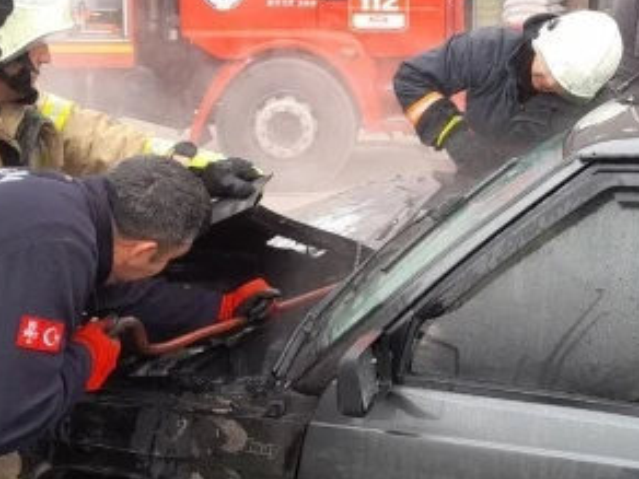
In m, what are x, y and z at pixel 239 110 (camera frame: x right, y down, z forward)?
(-0.58, -0.94, 7.63)

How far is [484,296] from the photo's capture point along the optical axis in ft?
6.15

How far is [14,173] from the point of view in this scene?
1.88m

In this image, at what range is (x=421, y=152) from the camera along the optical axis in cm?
920

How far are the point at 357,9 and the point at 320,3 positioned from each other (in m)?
0.28

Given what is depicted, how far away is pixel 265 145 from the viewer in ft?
25.1

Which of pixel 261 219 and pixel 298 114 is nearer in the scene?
pixel 261 219

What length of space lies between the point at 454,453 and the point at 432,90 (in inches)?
87.2

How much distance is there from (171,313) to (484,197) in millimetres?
904

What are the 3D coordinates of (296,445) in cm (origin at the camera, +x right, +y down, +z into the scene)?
(-4, 38, 201)

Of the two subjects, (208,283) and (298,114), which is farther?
(298,114)

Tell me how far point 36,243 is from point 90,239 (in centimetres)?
10

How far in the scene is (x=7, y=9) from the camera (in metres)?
2.37

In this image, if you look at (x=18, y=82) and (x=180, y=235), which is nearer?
(x=180, y=235)

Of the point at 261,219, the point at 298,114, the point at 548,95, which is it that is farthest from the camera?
the point at 298,114

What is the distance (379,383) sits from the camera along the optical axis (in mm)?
1912

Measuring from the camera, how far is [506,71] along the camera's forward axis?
3.64 metres

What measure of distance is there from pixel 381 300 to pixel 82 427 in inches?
29.4

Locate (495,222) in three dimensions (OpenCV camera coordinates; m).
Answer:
(0.32, -0.03, 1.87)

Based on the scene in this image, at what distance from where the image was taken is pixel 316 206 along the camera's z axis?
3.53m

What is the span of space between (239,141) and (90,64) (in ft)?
3.91

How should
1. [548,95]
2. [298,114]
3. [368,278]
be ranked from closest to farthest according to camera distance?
[368,278] → [548,95] → [298,114]

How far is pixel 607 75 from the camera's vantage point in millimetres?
3361
